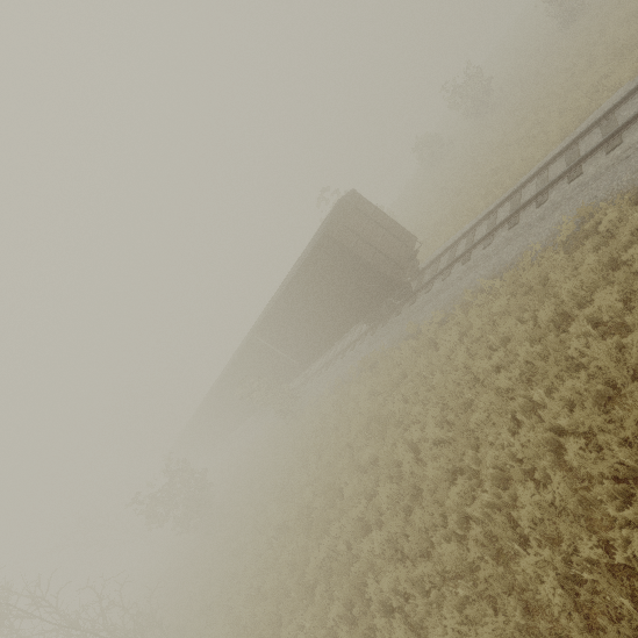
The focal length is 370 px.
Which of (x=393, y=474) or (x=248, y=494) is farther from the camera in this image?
(x=248, y=494)

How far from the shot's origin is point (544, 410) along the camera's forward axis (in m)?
7.22

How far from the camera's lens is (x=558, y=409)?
21.6ft

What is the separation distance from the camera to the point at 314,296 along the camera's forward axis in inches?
669

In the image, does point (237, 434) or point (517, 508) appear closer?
point (517, 508)

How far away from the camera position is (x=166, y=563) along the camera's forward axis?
32.7m

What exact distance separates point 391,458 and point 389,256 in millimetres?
8154

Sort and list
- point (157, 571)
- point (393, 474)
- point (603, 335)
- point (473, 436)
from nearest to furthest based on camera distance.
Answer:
1. point (603, 335)
2. point (473, 436)
3. point (393, 474)
4. point (157, 571)

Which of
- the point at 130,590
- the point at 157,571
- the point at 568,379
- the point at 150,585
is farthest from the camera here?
the point at 130,590

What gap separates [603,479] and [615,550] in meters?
0.89

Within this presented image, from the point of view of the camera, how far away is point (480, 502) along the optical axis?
6.88 m

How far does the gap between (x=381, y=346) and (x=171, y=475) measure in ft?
63.8

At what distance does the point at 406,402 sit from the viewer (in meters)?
12.5

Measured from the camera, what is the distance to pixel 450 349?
11.6 meters

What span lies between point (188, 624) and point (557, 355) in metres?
19.8

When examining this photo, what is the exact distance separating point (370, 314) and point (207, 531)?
19.0 meters

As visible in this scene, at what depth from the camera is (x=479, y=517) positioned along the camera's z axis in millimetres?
6701

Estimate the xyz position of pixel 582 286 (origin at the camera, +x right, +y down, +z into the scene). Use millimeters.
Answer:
(5938, -730, 8044)

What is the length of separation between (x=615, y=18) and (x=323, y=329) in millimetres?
18633

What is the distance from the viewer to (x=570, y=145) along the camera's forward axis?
11072 mm

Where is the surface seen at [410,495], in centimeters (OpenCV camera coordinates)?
(237, 451, 940)

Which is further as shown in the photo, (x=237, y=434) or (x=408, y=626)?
(x=237, y=434)
